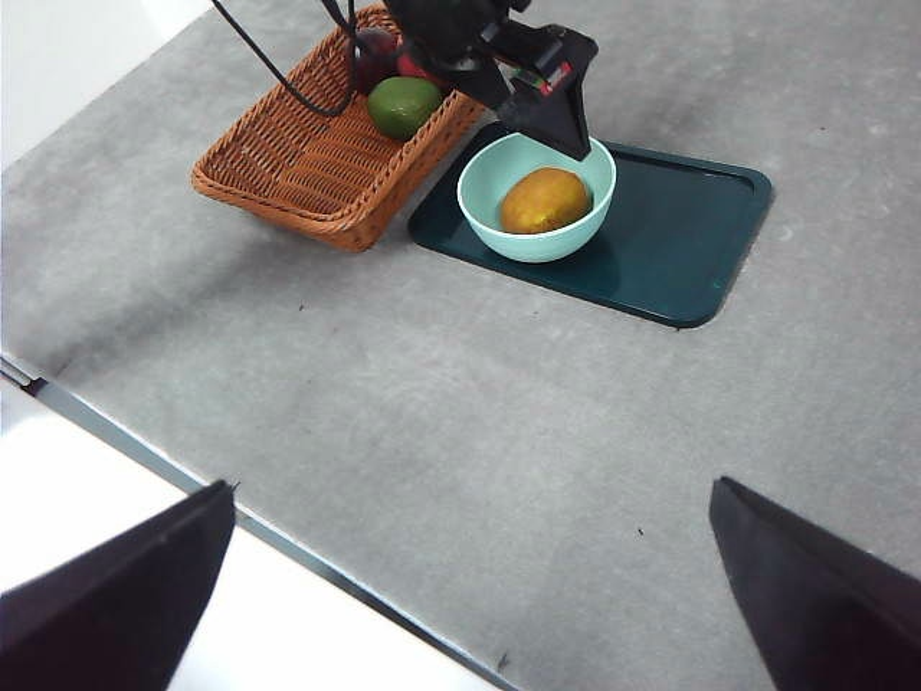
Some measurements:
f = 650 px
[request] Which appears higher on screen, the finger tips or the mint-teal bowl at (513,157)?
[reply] the mint-teal bowl at (513,157)
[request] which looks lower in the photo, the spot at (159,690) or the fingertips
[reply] the spot at (159,690)
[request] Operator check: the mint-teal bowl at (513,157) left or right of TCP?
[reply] right
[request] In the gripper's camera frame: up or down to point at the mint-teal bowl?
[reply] up
